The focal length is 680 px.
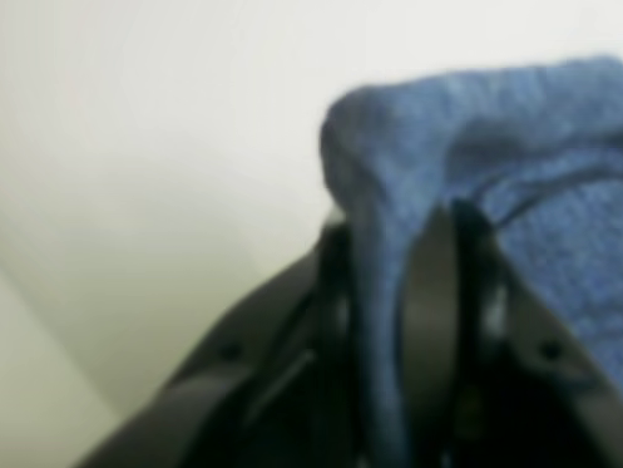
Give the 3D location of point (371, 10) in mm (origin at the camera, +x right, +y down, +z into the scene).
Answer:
(48, -169, 532)

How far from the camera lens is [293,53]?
1.815ft

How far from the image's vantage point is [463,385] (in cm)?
9.6

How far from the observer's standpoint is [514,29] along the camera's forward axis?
520mm

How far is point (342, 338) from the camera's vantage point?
95 millimetres

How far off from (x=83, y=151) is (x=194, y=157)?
0.095m

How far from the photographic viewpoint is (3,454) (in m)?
0.619

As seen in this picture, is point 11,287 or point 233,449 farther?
point 11,287

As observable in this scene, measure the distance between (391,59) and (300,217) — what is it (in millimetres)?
160

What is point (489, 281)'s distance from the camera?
0.096m

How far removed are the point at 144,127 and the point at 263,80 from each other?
0.361 feet

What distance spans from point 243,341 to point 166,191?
54.7cm

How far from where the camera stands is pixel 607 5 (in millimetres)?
502

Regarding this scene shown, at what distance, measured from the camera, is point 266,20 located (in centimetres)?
54.4

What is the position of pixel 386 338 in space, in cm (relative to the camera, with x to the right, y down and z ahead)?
(1.1, 1.5, 9.7)

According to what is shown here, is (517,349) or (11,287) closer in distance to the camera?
(517,349)

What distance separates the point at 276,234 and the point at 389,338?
53.1 centimetres

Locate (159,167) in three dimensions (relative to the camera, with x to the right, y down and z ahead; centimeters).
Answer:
(-12.7, -5.5, 61.3)

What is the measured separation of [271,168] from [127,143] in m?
0.122

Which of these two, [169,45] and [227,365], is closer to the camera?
[227,365]

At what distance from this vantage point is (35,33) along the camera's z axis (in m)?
0.568
